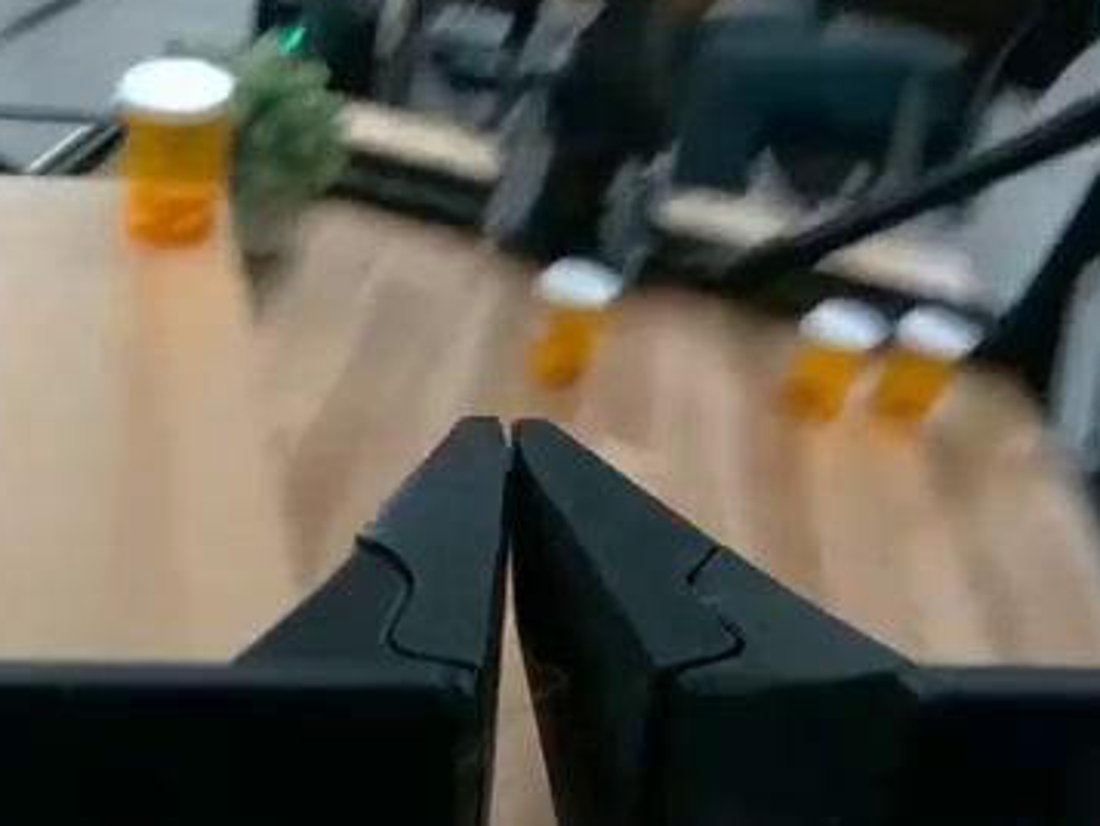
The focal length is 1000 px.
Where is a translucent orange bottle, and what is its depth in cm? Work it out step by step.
Location: (174, 90)
Edges: (175, 60), (175, 245)
Size in pixels = 245 - 60 = 185 px
Real size ~ 7.8 cm
Distance = focal length * real size / size in pixels = 1000 * 7.8 / 185 = 42.2 cm
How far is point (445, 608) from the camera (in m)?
0.064
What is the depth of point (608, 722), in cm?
6.9
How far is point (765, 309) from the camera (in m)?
0.775
